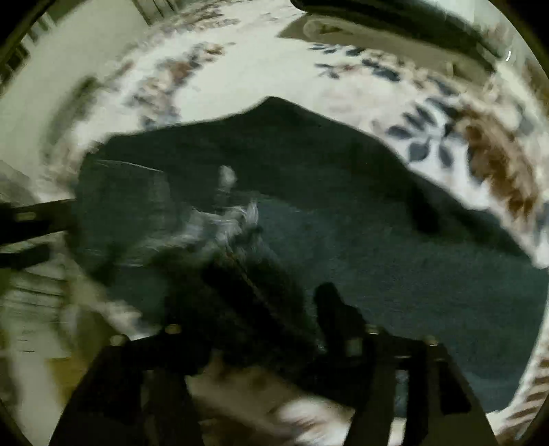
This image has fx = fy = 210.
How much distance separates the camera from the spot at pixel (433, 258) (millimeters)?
~128 millimeters.
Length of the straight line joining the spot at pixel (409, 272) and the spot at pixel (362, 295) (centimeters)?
~4.1 centimeters.
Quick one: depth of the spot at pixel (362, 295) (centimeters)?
~13.1 centimeters.
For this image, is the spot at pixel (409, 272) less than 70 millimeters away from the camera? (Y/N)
N.
